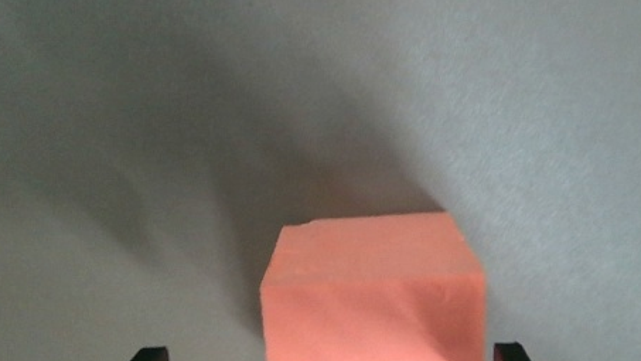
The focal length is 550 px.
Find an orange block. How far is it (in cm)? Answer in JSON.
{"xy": [374, 302], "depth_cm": 14.5}
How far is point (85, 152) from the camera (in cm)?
19.6
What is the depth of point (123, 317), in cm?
20.8
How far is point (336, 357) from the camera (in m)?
0.15
